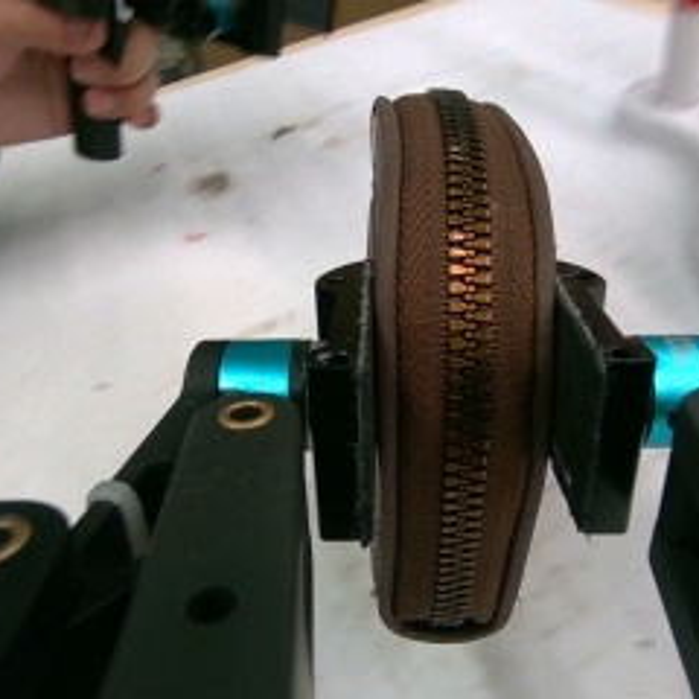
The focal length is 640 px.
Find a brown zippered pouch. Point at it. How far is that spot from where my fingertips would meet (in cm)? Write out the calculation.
Where the fingertips would meet: at (454, 385), depth ≈ 11.2 cm
Brown zippered pouch: at (461, 240), depth ≈ 9.3 cm
Ahead = object depth − fingertip depth = 9.3 − 11.2 = -1.9 cm
Right of the fingertips ≈ 0.0 cm
Down from the fingertips ≈ -2.2 cm
Straight-line distance = √(ahead² + right² + down²) = √((-1.9)² + 0.0² + (-2.2)²) = 2.9 cm
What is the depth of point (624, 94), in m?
0.336
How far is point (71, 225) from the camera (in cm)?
35.3
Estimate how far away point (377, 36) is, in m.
0.507
